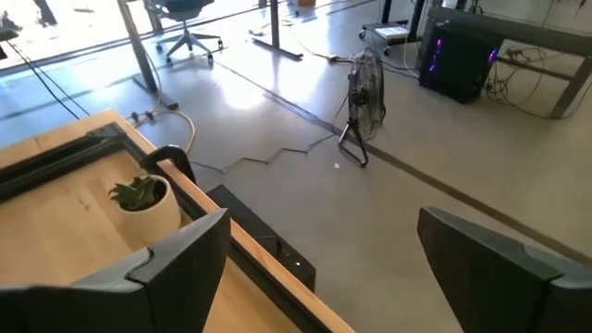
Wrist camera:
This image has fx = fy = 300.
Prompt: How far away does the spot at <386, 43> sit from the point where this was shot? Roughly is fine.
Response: 3.2 m

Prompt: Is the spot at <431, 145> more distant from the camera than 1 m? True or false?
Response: true

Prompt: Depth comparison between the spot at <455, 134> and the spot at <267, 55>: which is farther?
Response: the spot at <267, 55>

